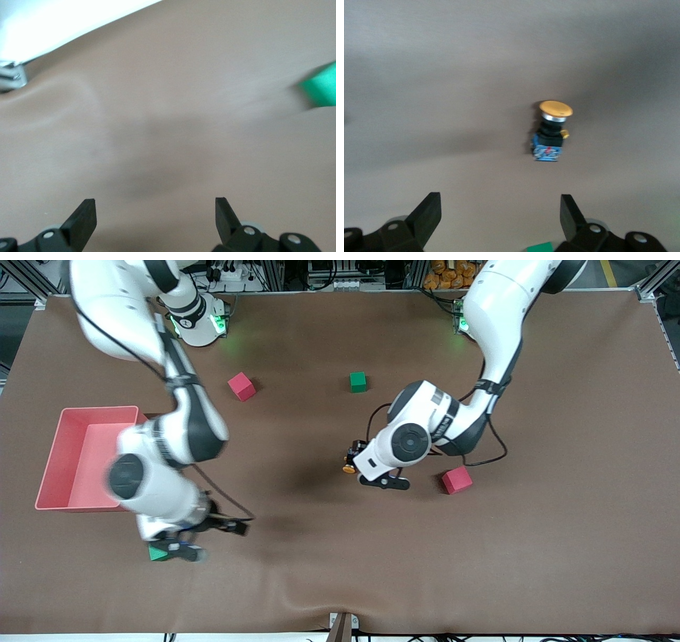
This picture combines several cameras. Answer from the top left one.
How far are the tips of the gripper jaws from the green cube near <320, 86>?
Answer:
27.3 centimetres away.
